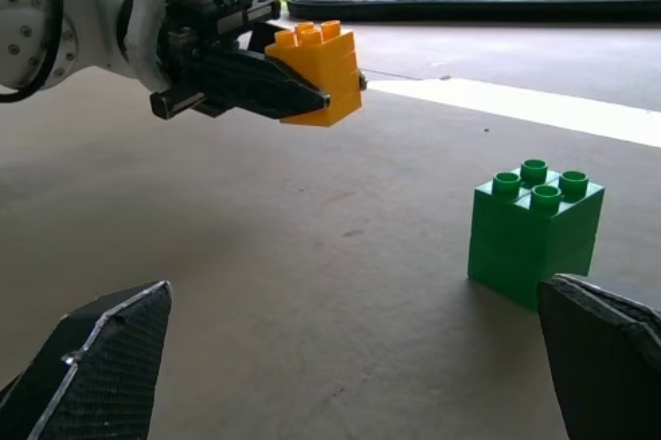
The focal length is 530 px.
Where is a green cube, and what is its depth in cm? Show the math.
Pixel: (531, 230)
Opposite edges: (518, 301), (545, 164)
Span in pixels = √((545 - 518)² + (301 - 164)²) = 140 px
Real span ≈ 5.0 cm
Depth = focal length × real span / span in pixels = 530 × 5.0 / 140 = 18.9 cm
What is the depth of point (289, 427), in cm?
15.4
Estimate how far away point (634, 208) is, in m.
0.231
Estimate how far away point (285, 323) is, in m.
0.192
